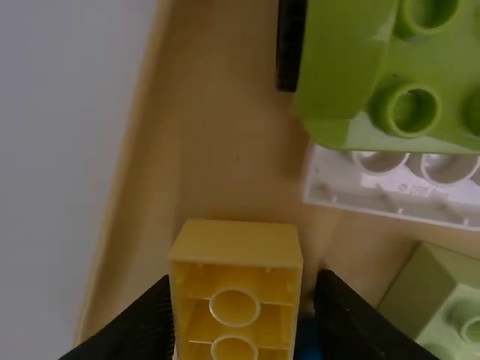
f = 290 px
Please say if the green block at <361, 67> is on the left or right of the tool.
Right.

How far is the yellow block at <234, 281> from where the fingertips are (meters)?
0.023 m.

